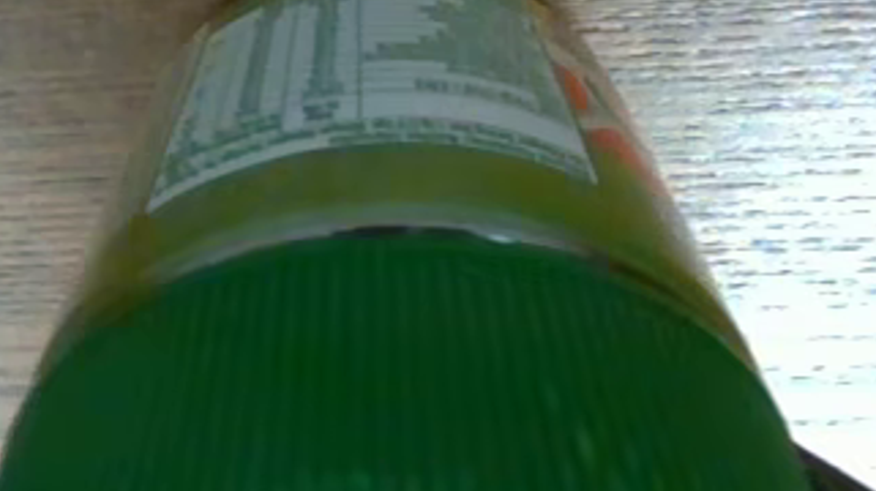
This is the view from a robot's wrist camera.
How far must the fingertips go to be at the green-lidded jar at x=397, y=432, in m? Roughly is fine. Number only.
0.05
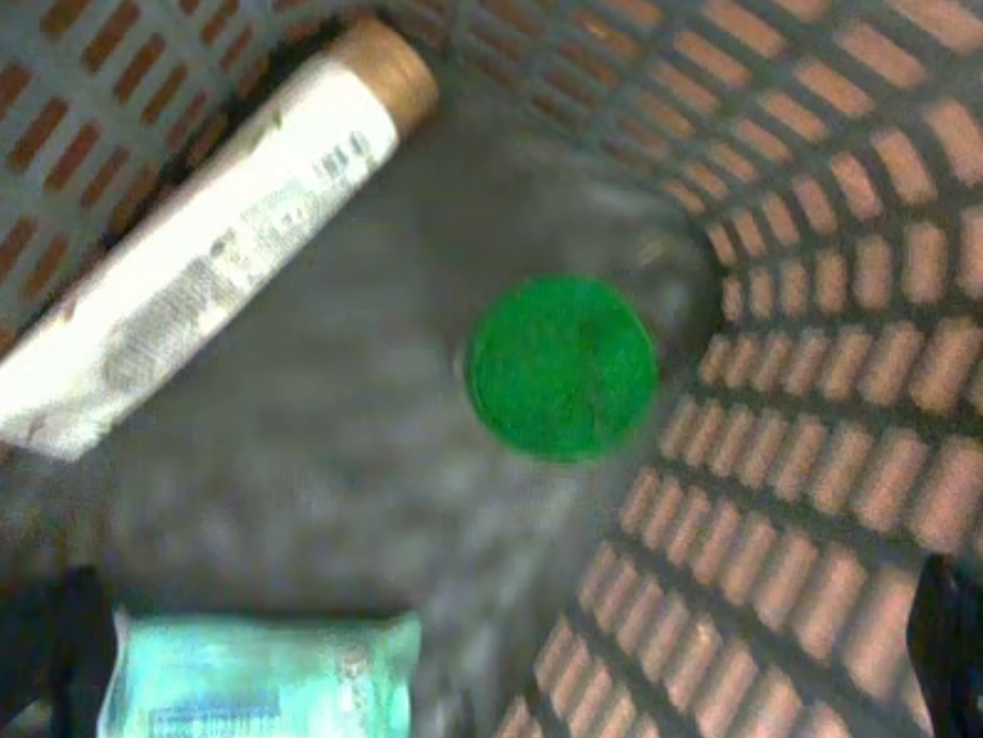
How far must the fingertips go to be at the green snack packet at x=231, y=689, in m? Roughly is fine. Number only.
0.27
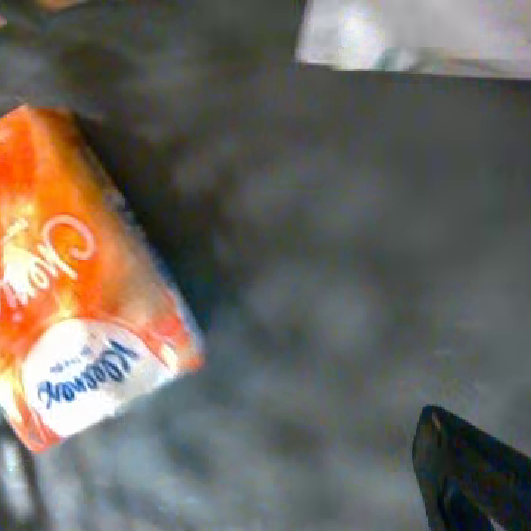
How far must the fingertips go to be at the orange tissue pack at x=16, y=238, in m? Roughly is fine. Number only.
0.06
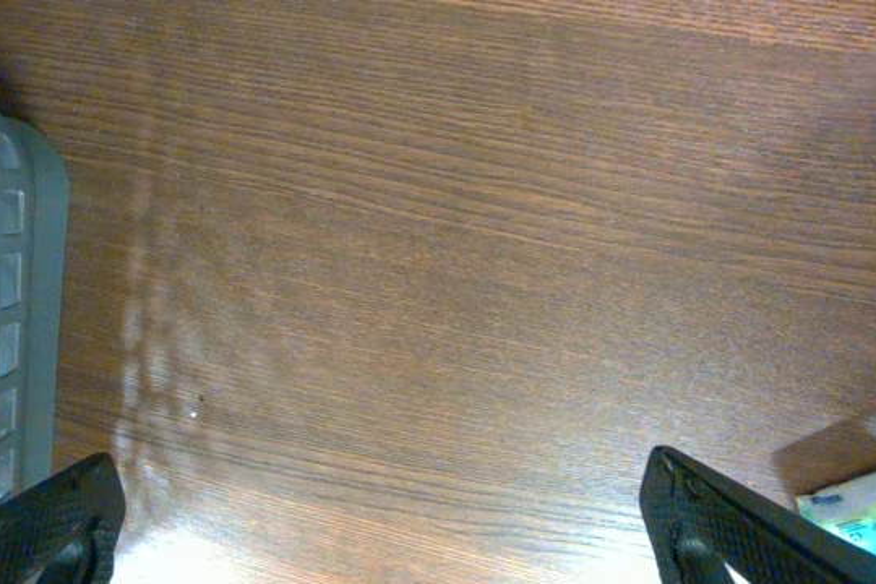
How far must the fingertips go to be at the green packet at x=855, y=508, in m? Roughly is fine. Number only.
0.30
